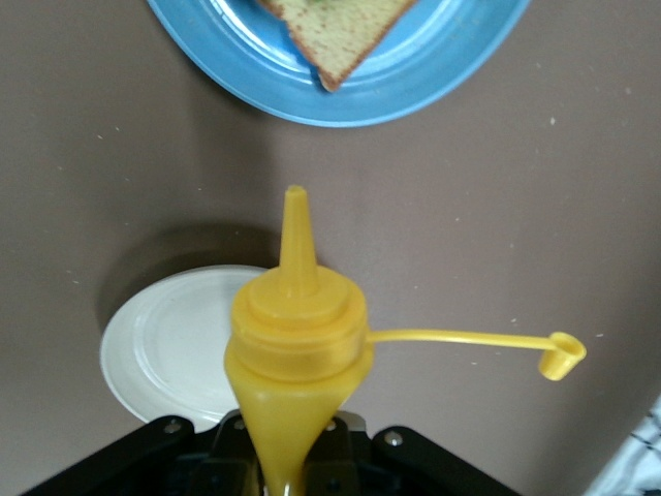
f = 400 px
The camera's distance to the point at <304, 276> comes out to 10 cm.
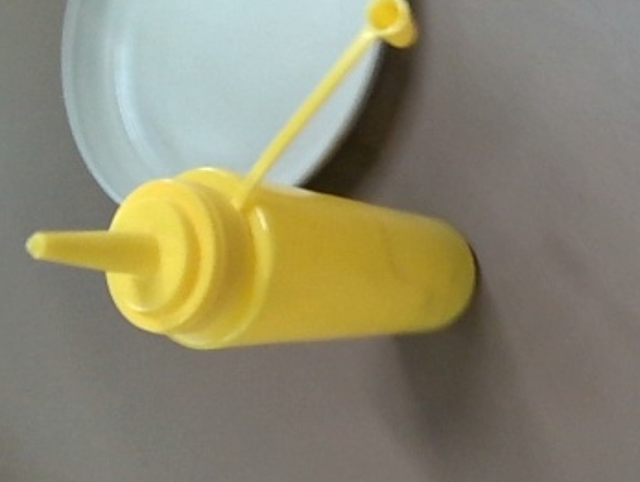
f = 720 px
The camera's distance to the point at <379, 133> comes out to 32 cm.
